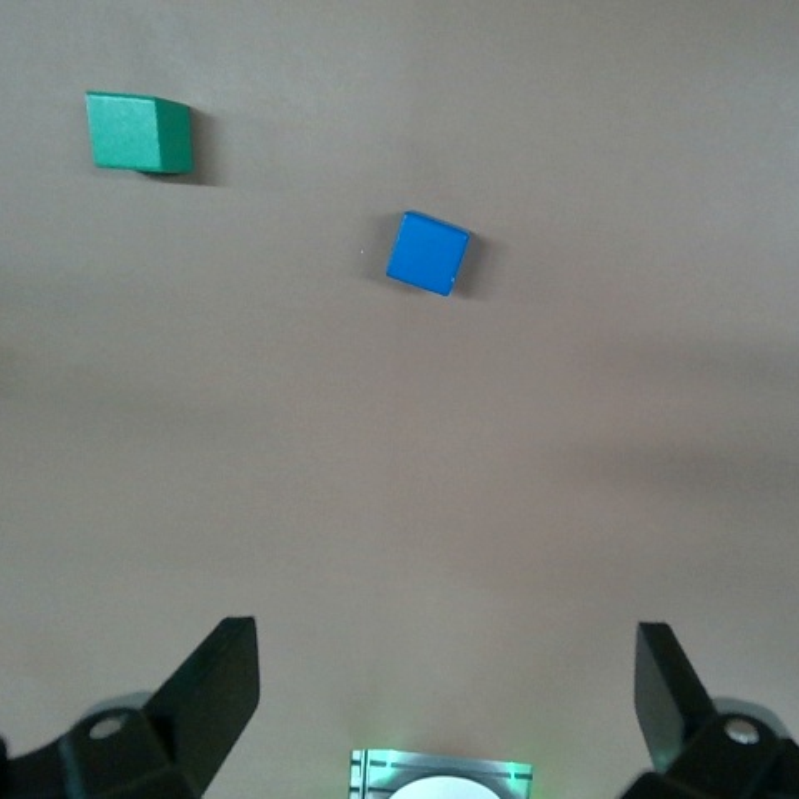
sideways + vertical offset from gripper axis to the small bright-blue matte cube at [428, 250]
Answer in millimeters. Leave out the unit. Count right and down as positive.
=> (-36, -134)
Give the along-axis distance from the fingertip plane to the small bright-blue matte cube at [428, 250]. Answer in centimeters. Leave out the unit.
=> 32.8
